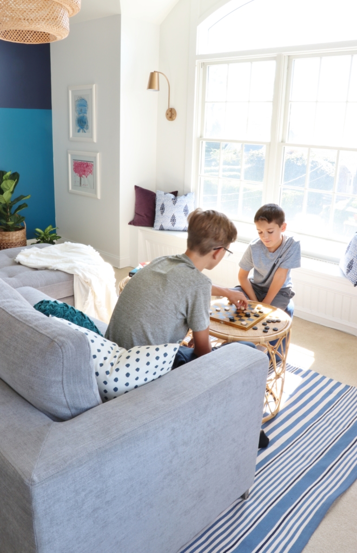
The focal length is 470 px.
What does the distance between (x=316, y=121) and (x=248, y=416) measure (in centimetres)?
302

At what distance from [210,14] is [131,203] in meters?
1.99

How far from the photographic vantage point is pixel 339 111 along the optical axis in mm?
3857

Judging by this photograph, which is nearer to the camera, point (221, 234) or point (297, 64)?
point (221, 234)

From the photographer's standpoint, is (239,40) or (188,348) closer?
(188,348)

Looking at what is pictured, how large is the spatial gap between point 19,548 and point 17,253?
2.94 m

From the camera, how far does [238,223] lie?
4.79 m

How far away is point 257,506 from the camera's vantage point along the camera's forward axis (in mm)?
1999

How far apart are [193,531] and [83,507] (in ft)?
2.18

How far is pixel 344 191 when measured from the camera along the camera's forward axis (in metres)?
3.94

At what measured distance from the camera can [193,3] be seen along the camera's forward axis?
4.50m

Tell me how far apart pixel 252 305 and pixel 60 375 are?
1.58 meters

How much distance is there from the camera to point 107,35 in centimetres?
475

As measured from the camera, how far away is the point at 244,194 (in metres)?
4.65

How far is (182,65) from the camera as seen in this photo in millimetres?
4797

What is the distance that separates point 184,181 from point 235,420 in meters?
3.66

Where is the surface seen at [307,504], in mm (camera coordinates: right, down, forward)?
(552, 978, 2021)

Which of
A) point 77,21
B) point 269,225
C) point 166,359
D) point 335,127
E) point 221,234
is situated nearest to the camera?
point 166,359

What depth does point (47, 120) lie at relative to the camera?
579cm

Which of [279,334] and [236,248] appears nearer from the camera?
[279,334]

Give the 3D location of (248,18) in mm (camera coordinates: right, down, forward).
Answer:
(637, -2370, 4328)

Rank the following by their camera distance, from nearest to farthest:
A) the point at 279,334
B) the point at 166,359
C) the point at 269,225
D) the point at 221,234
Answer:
the point at 166,359 → the point at 221,234 → the point at 279,334 → the point at 269,225

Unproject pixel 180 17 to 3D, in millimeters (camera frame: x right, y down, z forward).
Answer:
(19, -2571, 4676)
